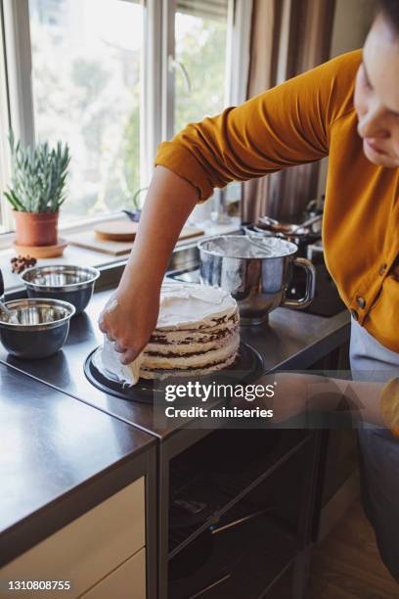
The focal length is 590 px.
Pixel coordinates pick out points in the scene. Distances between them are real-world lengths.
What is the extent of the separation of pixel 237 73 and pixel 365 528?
173 cm

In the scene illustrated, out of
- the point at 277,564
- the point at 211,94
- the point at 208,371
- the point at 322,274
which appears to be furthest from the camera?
the point at 211,94

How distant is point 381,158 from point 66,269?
94 cm

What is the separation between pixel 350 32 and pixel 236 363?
7.04 ft

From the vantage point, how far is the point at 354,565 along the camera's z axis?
1.70 meters

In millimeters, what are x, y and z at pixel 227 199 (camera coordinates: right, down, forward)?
(106, -382, 2236)

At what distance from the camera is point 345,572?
1.68m

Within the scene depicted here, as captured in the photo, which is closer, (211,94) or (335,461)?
(335,461)

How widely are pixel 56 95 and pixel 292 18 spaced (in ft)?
3.38

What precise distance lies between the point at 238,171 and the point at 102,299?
588 mm

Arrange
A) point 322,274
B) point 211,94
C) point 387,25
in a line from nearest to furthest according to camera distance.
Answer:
1. point 387,25
2. point 322,274
3. point 211,94

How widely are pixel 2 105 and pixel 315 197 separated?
62.4 inches

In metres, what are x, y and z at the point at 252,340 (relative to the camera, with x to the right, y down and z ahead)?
(0.12, 0.09, 1.27)

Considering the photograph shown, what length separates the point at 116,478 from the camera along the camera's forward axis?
0.80 metres

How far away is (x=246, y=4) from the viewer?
2.23 meters

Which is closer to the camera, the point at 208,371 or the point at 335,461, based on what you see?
the point at 208,371

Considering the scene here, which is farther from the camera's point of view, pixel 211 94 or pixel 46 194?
pixel 211 94

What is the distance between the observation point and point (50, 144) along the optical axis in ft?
5.86

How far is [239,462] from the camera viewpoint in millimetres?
1282

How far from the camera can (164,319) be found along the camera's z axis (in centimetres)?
101

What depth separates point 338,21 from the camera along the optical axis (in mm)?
2572

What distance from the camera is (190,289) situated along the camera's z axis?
115cm

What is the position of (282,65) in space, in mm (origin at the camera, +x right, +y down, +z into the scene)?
(317, -899, 2250)
